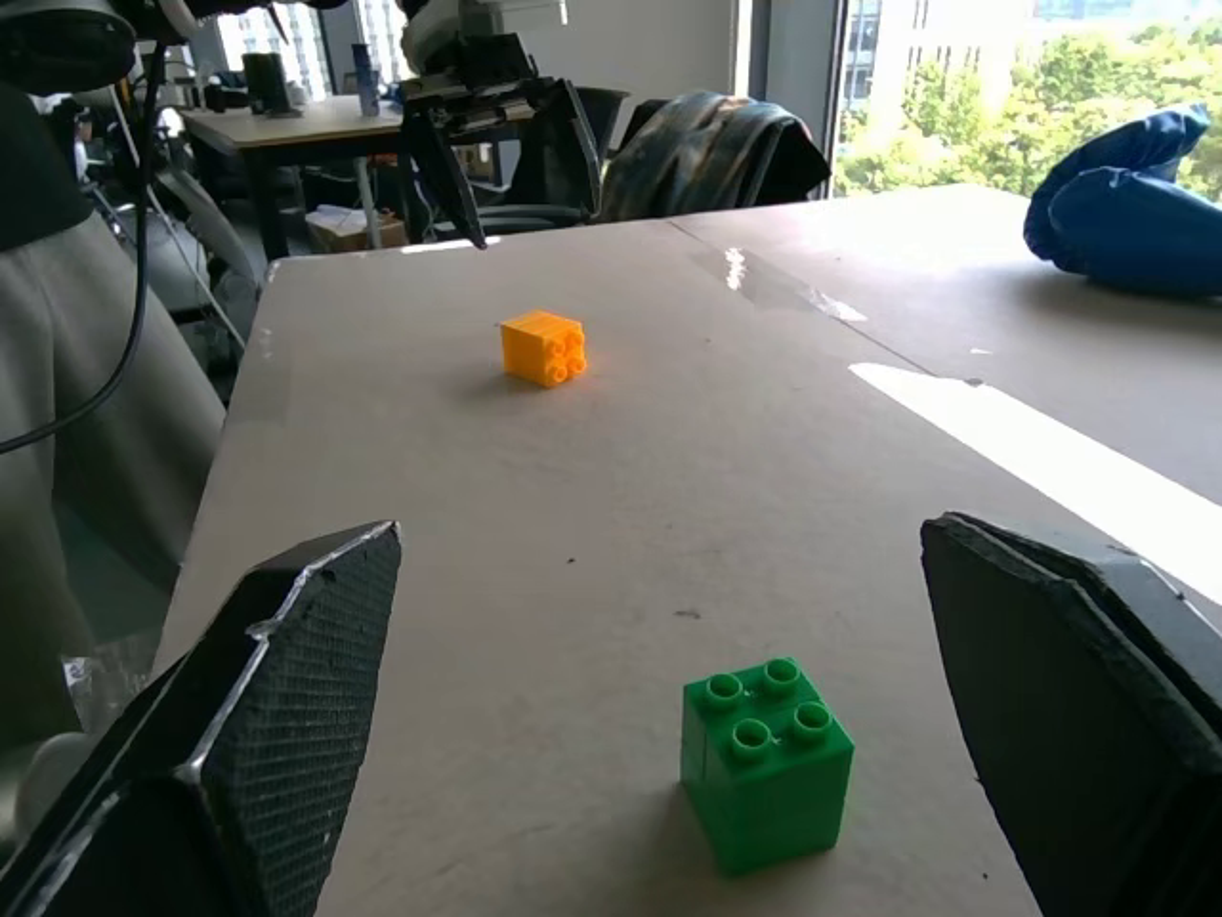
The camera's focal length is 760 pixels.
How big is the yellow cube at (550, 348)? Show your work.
Actual span ~ 4.9 cm
Opposite edges: (502, 352), (582, 346)
Apparent span = sqrt((582 - 502)**2 + (352 - 346)**2) = 80 px
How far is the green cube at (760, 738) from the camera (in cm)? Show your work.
Actual span ~ 4.6 cm
Opposite edges: (742, 671), (794, 857)
Apparent span = sqrt((794 - 742)**2 + (857 - 671)**2) = 193 px
Distance = focal length * actual span / apparent span = 760 * 4.6 / 193 = 18.1 cm
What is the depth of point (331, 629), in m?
0.078
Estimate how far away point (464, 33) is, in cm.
38.2
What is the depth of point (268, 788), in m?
0.064
